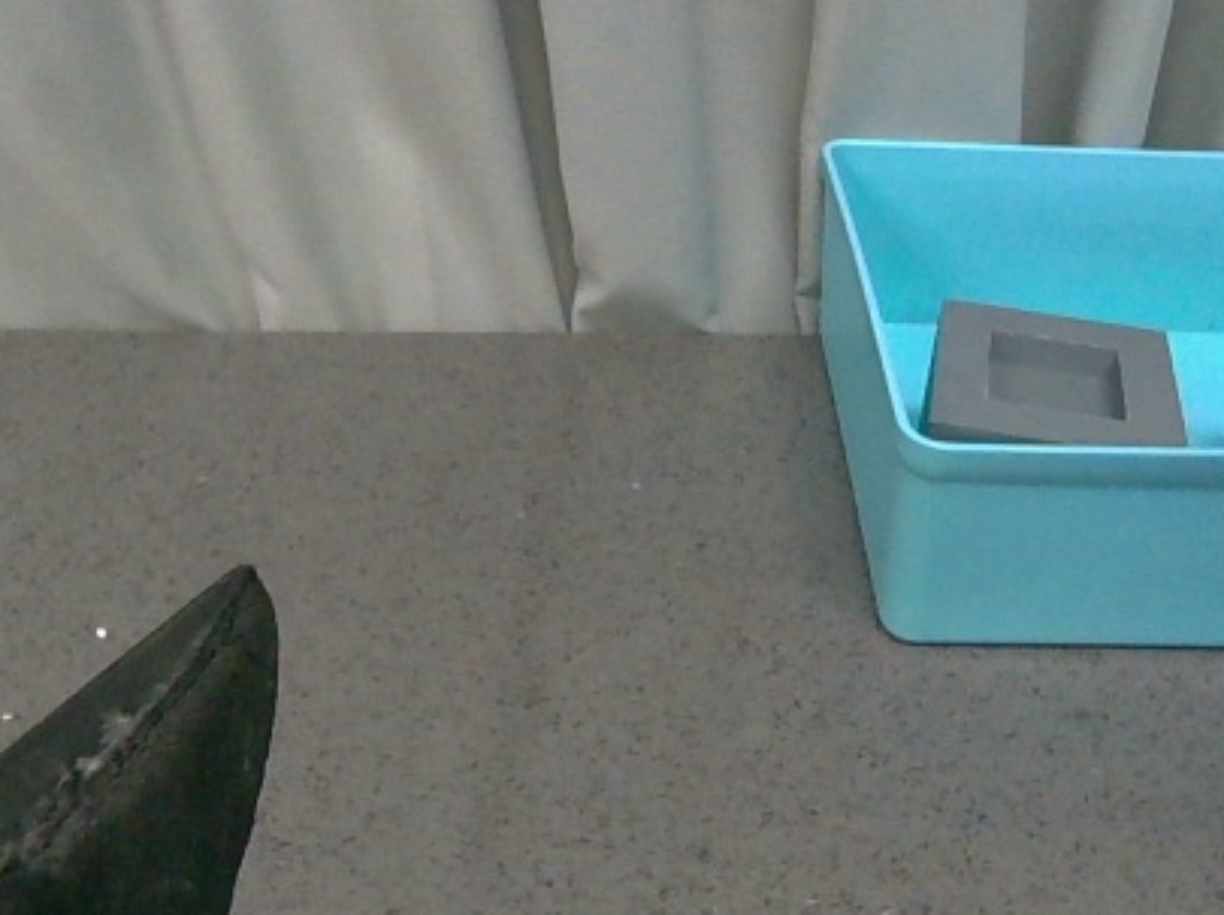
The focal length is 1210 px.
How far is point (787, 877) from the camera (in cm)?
37.3
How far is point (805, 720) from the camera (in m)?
0.424
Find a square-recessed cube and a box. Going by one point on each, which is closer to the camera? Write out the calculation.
Square-recessed cube: at (1020, 372), depth ≈ 47.3 cm
Box: at (1201, 520), depth ≈ 40.5 cm
Comparison: 40.5 < 47.3
Closer to the camera: box
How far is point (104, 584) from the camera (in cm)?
47.1
